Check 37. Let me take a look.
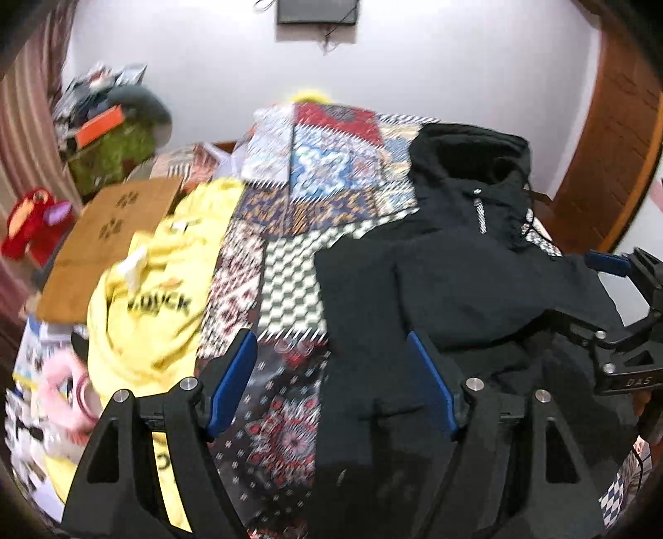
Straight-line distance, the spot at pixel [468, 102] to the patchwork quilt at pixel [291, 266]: 1564 millimetres.
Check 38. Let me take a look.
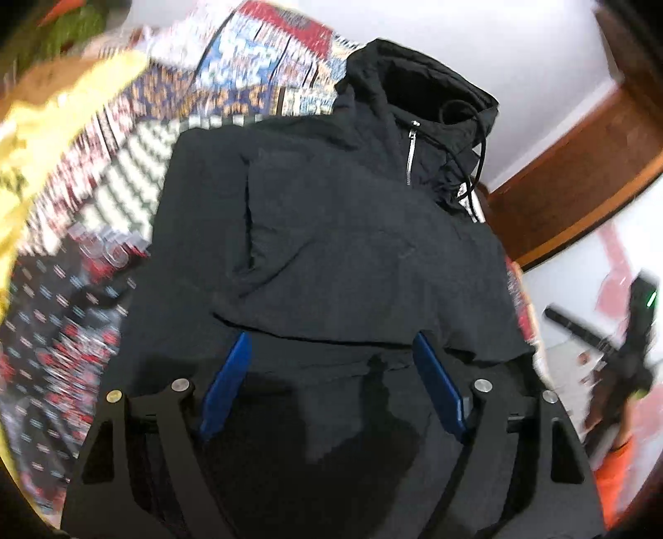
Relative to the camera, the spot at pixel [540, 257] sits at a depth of 963 millimetres.
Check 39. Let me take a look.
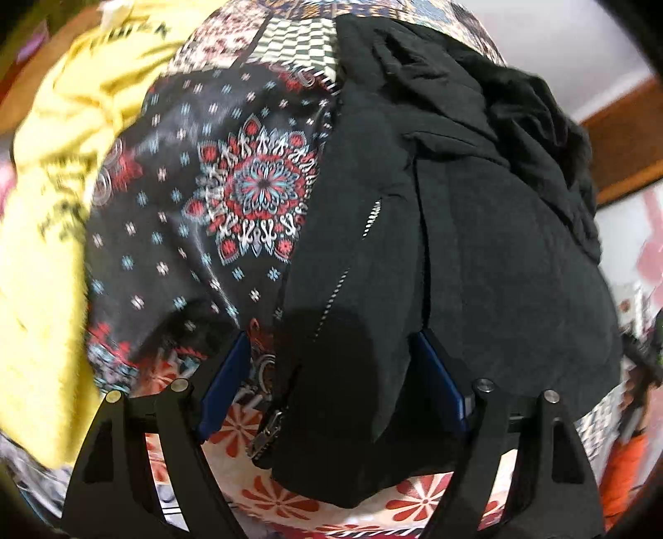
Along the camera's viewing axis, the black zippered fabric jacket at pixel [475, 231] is 128 millimetres out.
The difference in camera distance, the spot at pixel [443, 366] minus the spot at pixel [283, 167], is -87 millimetres.
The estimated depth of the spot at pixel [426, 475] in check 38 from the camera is 117 millimetres.
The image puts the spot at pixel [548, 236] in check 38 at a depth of 1360 millimetres.
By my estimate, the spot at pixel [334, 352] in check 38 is 144 millimetres from the camera.
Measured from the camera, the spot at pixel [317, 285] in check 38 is 162 millimetres away.
